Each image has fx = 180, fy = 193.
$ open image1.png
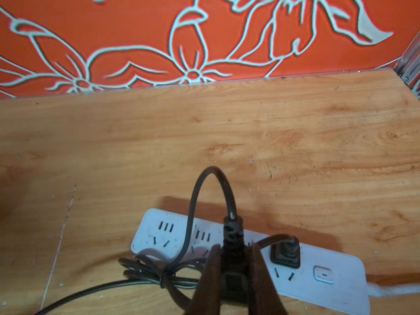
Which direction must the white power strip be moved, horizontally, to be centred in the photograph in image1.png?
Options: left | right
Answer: left
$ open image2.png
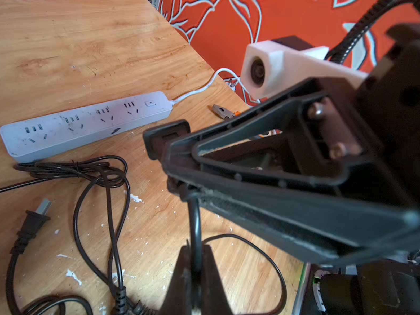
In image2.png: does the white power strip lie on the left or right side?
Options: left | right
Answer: left
